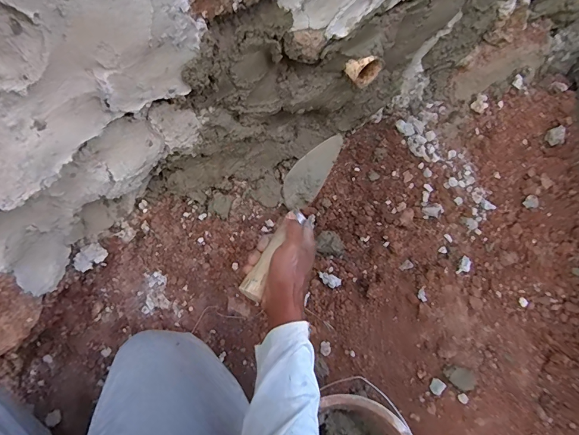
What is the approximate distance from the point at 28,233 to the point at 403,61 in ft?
2.492

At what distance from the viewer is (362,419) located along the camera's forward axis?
635mm

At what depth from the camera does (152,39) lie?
0.461 meters

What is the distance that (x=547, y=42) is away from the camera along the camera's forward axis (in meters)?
0.898

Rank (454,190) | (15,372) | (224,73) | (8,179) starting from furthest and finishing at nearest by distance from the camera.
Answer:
(454,190) > (15,372) > (224,73) > (8,179)

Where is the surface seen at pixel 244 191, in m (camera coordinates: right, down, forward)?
(-0.103, -0.059, 0.836)

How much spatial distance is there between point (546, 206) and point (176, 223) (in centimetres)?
81.3

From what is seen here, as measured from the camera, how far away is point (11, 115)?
0.439 m

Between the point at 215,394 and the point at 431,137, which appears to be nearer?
the point at 215,394

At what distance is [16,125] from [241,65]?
31.9 centimetres

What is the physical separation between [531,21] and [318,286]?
78.3 centimetres

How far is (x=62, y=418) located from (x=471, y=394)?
766 millimetres

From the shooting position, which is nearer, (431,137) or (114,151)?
(114,151)

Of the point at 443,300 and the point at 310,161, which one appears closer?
the point at 310,161

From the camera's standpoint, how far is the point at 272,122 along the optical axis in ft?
2.426

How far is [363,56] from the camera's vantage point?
0.647 m

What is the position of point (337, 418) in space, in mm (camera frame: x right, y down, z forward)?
(77, 324, 597)

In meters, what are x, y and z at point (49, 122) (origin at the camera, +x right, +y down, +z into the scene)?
(-0.307, -0.121, 0.471)

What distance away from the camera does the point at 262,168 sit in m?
0.834

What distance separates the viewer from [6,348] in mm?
609

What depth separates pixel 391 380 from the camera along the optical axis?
707mm

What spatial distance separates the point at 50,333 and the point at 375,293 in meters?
0.648

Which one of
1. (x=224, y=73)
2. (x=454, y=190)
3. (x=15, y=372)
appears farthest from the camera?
(x=454, y=190)
